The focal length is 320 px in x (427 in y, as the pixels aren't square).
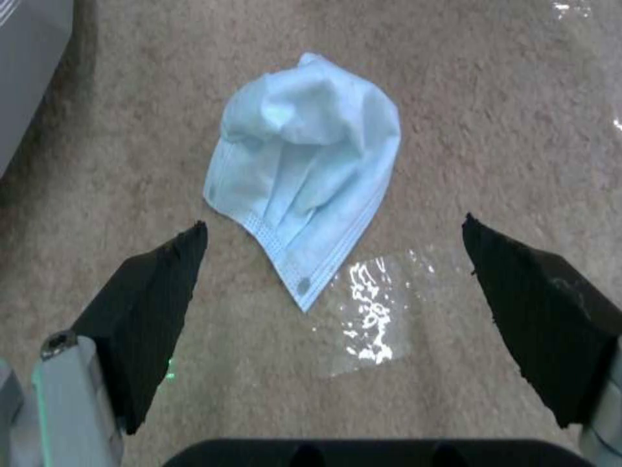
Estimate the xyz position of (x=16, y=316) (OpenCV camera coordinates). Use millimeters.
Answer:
(-168, 35, 179)

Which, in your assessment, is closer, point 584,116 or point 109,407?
point 109,407

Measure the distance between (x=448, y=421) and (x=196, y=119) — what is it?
0.660 feet

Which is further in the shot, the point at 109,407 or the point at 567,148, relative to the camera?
the point at 567,148

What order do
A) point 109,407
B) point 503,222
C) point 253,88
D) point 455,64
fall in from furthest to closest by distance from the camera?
1. point 455,64
2. point 503,222
3. point 253,88
4. point 109,407

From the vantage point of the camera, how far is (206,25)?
23.4cm

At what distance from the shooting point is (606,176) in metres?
0.18

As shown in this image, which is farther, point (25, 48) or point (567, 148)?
point (567, 148)

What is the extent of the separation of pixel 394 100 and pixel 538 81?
0.308 ft

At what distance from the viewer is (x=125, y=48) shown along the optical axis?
0.23m

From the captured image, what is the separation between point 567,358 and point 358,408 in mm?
101

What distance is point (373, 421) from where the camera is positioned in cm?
15.8

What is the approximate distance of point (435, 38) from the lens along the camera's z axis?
217 millimetres

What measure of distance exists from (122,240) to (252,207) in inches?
3.19

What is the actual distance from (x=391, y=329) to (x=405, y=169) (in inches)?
2.87

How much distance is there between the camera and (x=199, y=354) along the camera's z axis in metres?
0.17

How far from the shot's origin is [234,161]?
17.6cm

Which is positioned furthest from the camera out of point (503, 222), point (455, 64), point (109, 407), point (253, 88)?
point (455, 64)

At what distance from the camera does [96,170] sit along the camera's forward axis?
20.4cm

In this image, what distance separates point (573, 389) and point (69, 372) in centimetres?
11.2

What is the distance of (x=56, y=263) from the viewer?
187mm

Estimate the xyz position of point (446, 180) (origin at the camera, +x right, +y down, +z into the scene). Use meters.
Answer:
(0.080, -0.024, 0.187)

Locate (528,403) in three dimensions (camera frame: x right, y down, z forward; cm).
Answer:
(10.8, 6.3, 15.6)
